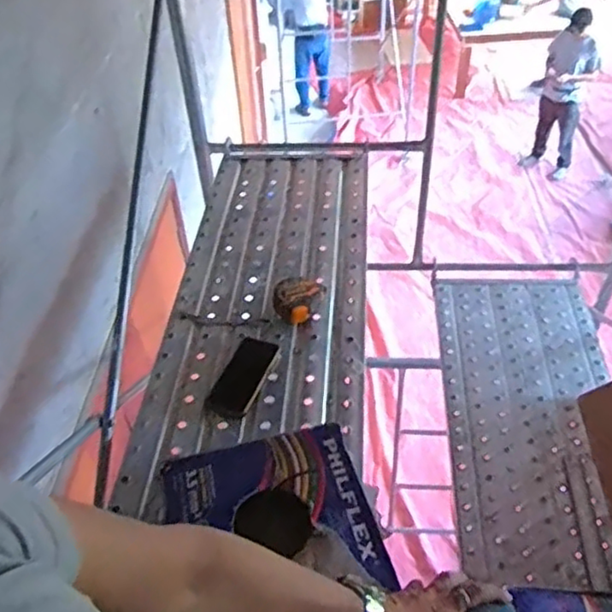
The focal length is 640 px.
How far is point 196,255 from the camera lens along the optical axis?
1399 millimetres

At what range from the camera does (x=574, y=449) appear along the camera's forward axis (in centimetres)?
147.6

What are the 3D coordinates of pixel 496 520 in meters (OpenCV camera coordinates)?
(0.404, 0.455, 1.359)

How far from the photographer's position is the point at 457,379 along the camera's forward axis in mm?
1632

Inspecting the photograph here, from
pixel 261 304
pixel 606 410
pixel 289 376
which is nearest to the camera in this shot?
pixel 289 376

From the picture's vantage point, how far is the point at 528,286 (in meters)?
1.861

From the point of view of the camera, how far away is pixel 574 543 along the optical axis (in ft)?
4.286

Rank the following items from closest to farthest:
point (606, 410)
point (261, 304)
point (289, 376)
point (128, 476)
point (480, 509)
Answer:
point (128, 476), point (289, 376), point (261, 304), point (480, 509), point (606, 410)

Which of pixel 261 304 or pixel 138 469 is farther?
pixel 261 304

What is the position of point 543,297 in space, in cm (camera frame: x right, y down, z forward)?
(67.8, -2.3, 182.8)

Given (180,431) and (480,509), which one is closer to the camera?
(180,431)

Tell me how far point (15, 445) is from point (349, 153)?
1.031 m

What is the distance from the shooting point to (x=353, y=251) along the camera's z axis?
4.527 feet

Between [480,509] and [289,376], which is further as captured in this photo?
[480,509]

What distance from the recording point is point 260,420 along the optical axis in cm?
105.0

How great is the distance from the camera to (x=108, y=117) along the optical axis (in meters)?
1.648

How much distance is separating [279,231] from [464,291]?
2.294 feet

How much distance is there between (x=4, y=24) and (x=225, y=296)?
65.1 centimetres

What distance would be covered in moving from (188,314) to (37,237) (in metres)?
0.345

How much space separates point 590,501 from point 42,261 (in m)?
1.262

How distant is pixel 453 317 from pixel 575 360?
0.335 m

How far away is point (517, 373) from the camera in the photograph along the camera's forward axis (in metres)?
1.635

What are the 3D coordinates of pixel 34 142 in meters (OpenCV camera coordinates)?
(-0.540, -0.326, 1.272)
